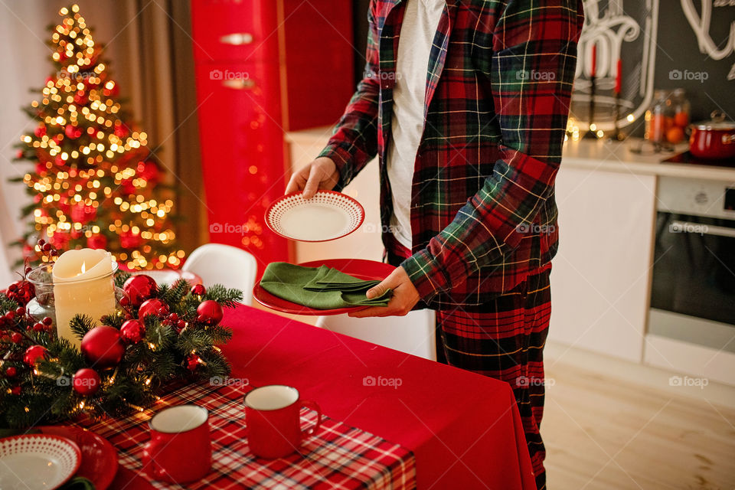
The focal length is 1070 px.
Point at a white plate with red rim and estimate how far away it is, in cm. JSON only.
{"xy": [315, 216], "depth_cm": 209.8}
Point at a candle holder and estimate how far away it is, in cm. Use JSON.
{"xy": [47, 294], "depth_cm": 180.6}
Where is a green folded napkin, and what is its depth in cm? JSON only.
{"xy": [318, 286], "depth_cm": 183.3}
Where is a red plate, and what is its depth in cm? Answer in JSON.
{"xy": [338, 265], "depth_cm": 199.6}
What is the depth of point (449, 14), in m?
1.905
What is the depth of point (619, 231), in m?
3.032
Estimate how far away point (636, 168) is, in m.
2.923
